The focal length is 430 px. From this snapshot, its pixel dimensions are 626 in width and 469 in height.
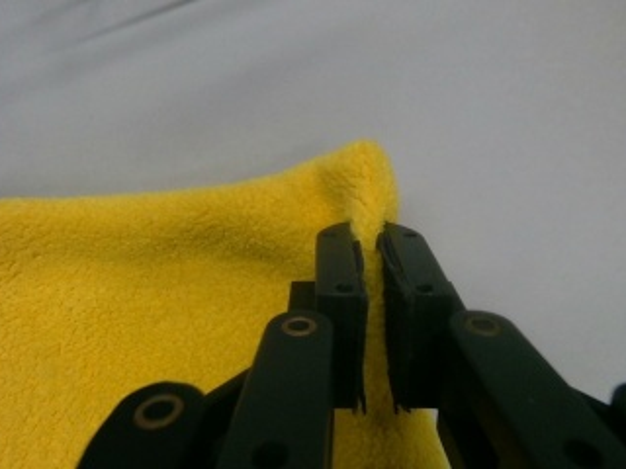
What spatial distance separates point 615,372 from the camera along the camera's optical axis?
0.13 metres

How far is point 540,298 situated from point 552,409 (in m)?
0.10

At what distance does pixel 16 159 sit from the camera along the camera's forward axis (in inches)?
6.14

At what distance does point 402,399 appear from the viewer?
8.2 centimetres

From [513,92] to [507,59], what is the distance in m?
0.02

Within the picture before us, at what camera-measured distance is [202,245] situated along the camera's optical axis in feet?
0.43

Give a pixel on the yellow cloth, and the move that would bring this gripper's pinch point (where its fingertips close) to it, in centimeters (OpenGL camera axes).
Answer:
[104,323], offset (-7.4, -1.9, -1.2)

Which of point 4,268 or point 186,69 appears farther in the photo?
point 186,69

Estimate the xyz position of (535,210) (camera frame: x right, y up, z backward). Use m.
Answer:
(0.080, 0.009, -0.150)

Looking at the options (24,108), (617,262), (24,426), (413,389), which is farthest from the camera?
(24,108)

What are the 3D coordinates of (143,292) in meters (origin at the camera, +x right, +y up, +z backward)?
(-0.052, -0.018, -0.131)

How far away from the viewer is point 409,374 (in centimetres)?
7.9

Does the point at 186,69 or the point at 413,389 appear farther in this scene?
the point at 186,69

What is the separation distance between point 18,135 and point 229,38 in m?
0.09

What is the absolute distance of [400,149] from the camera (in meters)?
0.16

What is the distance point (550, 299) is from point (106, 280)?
5.62 inches

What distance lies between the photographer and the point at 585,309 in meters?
0.14

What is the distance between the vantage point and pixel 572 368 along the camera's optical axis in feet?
0.43
